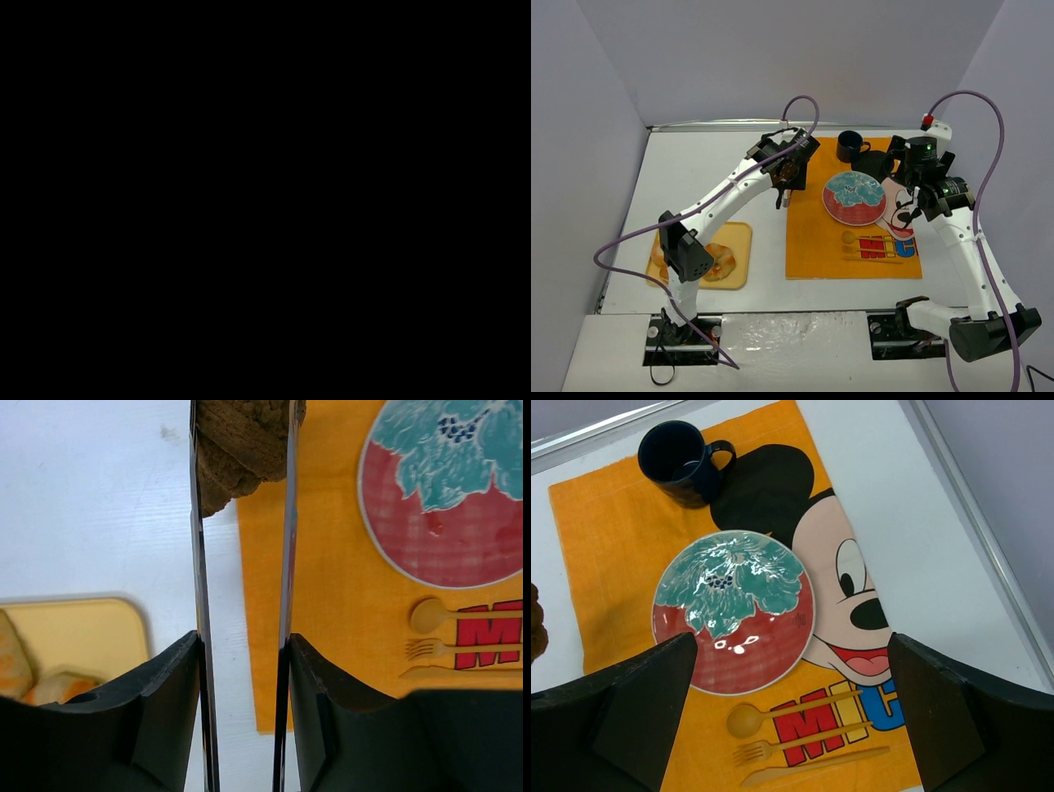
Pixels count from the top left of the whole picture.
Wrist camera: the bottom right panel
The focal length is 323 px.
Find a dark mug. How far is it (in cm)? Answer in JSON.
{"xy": [682, 461], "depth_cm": 47.7}
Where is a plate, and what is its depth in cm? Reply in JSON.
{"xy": [735, 646], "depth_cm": 42.4}
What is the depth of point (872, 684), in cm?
40.7
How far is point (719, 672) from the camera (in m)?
0.414
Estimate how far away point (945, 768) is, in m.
0.093
